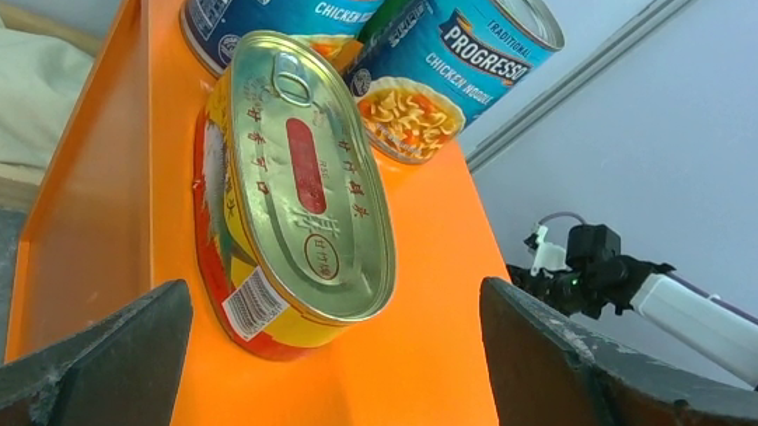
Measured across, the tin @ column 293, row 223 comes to 8 centimetres.
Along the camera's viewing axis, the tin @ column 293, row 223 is 20 centimetres out.
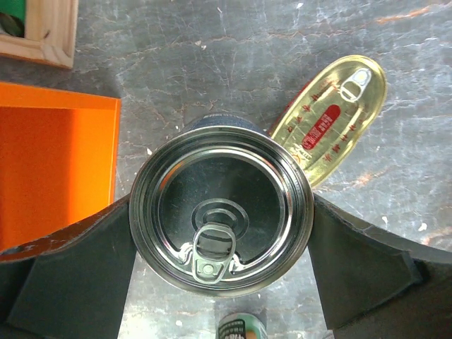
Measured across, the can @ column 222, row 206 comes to 8 centimetres.
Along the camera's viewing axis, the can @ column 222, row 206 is 13 centimetres out.
